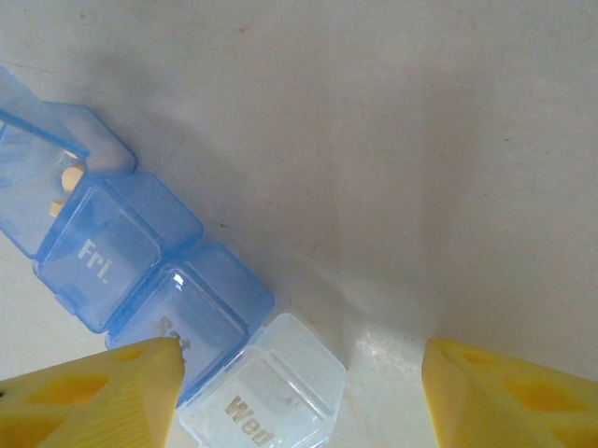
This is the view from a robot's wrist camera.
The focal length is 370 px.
[INFO] the spot at pixel column 527, row 333 vs the spot at pixel column 117, row 121 farther: The spot at pixel column 117, row 121.
[INFO] the spot at pixel column 355, row 300 z-depth: 3.9 inches.
[INFO] distance camera to the spot at pixel column 574, row 169: 3.0 inches.
